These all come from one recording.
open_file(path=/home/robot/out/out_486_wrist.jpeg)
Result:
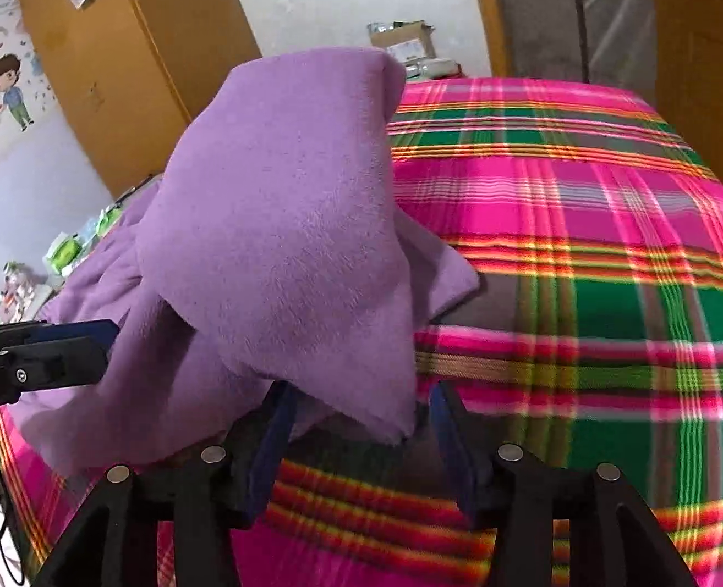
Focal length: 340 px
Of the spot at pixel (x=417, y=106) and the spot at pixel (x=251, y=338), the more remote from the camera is the spot at pixel (x=417, y=106).
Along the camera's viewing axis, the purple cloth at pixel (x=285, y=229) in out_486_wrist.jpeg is 0.107 meters out.
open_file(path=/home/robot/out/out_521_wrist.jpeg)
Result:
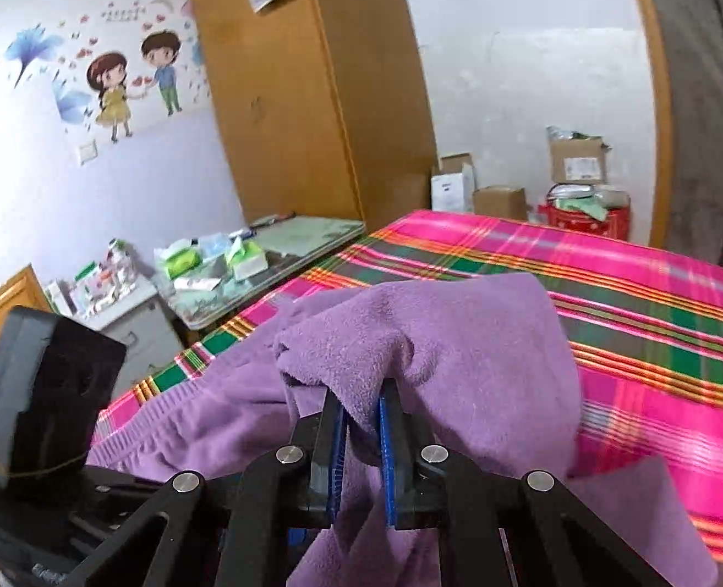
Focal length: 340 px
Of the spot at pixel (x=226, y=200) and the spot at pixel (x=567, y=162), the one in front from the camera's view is the spot at pixel (x=567, y=162).
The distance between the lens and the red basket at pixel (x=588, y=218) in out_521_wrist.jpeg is 0.862 meters.
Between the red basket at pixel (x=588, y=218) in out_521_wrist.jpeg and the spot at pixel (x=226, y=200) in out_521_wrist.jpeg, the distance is 1.583 meters.
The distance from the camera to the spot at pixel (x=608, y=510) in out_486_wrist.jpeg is 0.047 meters.
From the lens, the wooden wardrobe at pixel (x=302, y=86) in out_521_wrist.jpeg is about 0.981 meters away.
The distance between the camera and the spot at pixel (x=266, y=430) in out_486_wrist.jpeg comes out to 0.086 meters.
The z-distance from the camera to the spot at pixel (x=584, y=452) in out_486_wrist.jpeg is 0.095 meters.
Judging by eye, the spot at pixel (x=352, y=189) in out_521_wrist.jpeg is 1.098 meters from the camera.
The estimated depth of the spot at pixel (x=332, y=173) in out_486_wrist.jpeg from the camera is 0.112 meters.
